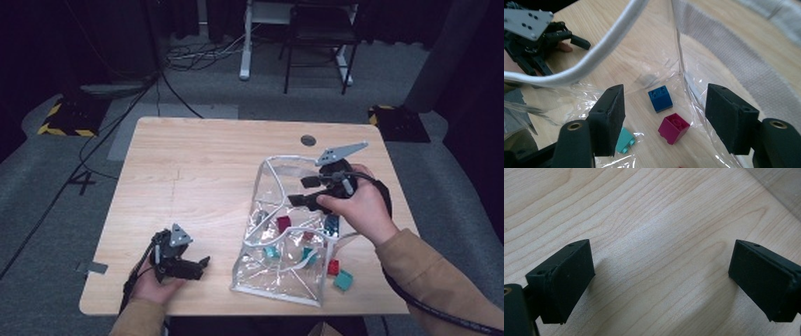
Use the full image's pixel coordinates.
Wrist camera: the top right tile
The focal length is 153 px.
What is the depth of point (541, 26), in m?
0.235
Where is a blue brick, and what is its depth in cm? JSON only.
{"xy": [660, 98], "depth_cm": 24.4}
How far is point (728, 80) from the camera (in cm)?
27.3
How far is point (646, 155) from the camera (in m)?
0.236
